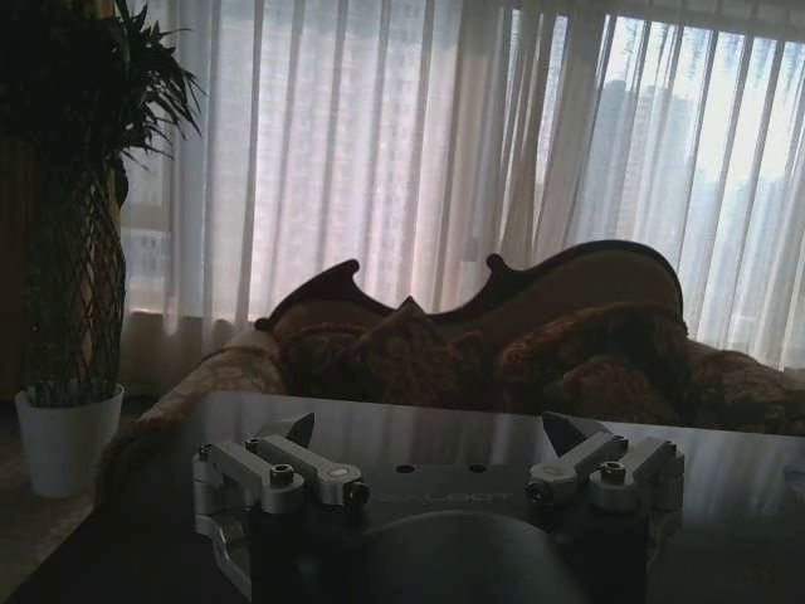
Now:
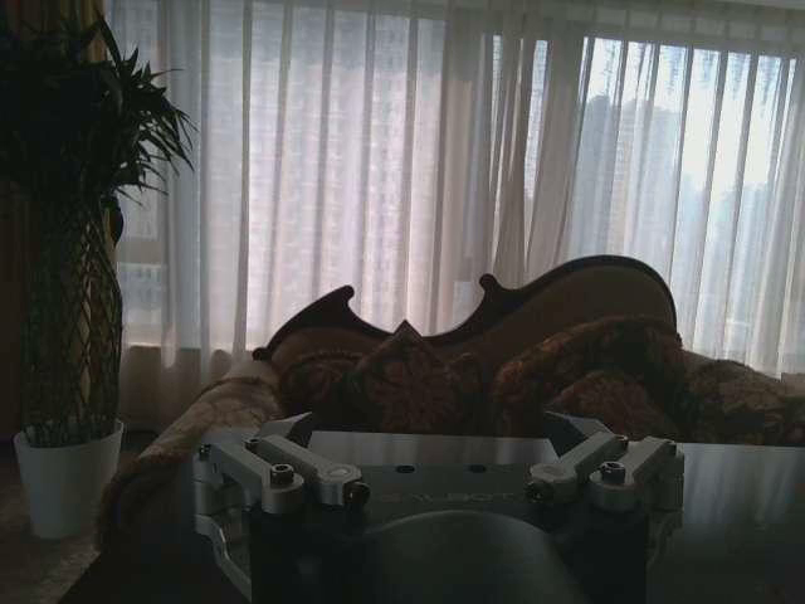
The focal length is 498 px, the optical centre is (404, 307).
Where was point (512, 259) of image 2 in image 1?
[520, 241]
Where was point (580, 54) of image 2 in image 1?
[601, 32]
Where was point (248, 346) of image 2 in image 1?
[250, 317]
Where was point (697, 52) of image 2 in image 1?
[722, 35]
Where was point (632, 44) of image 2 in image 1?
[655, 24]
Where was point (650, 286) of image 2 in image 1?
[659, 273]
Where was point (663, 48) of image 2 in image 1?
[687, 29]
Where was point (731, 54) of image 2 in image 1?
[757, 39]
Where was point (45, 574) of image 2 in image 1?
[45, 531]
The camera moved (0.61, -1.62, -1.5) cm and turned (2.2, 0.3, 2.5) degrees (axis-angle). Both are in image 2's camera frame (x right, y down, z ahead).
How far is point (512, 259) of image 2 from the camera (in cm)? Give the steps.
Same point in image 1: (520, 241)
Lens distortion: small
With the camera's turn undone = (520, 241) rotated by (-2.2, -0.3, -2.5) degrees = (514, 256)
Parallax in y = 256 − 259 = -3 px, too small to triangulate
Depth by eye ≈ 257.1 cm
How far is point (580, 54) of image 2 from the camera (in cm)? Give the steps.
Same point in image 1: (601, 32)
Lens distortion: small
With the camera's turn undone = (601, 32) rotated by (-2.2, -0.3, -2.5) degrees = (583, 49)
Parallax in y = 49 − 54 = -5 px, too small to triangulate
Depth by eye ≈ 252.2 cm
